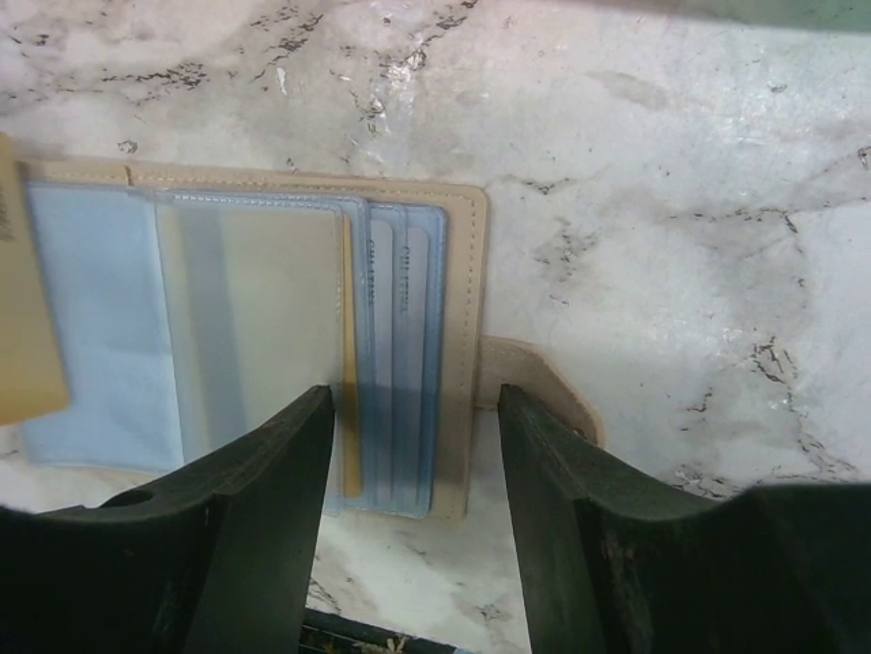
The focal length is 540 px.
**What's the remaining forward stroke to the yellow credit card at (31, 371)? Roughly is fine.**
Approximately 0.02 meters.

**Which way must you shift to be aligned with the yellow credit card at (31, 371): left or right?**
Left.

